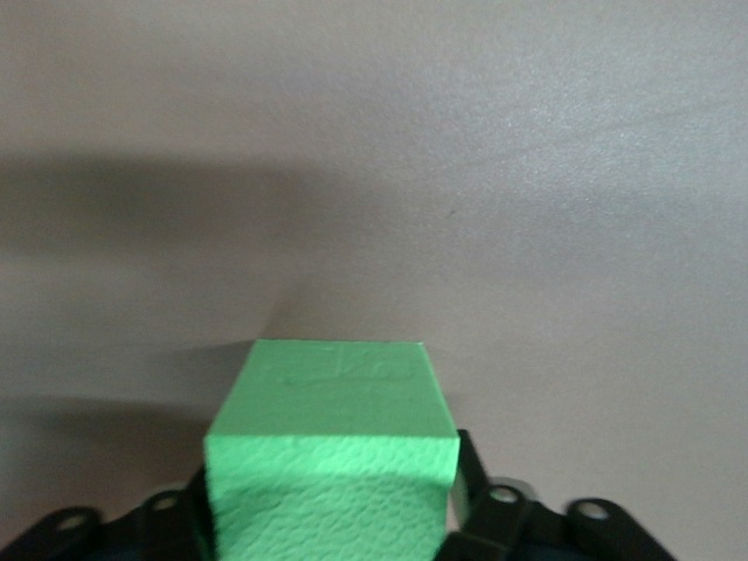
Distance of the green block at (x=332, y=451) from the gripper fingertips?
Answer:
~6.1 cm
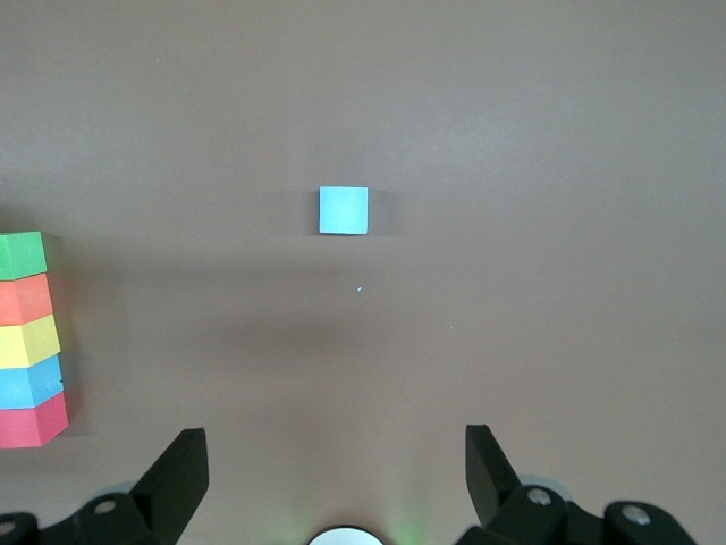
Distance of the blue block at (x=344, y=210) from the gripper fingertips?
Answer:
~41.8 cm
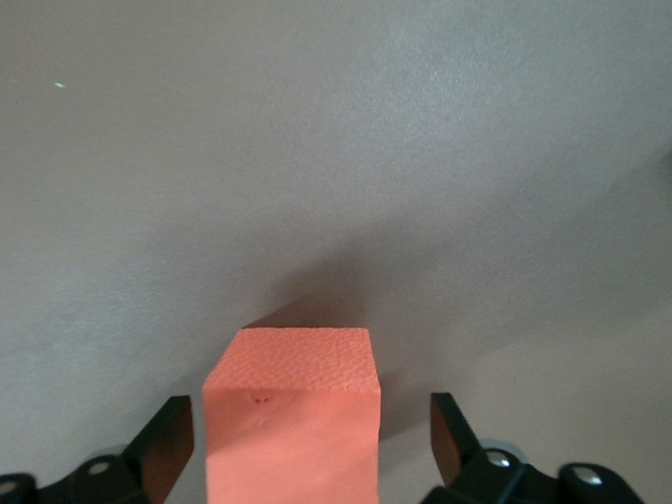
Distance of the orange block at (x=291, y=414) from the gripper fingertips?
Answer:
~3.4 cm
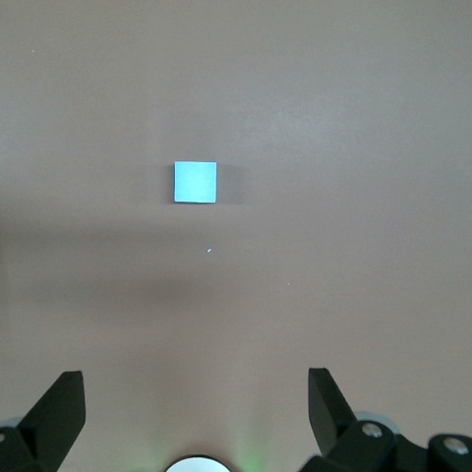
Distance of the blue block at (x=197, y=181) from the gripper fingertips?
Answer:
~41.8 cm
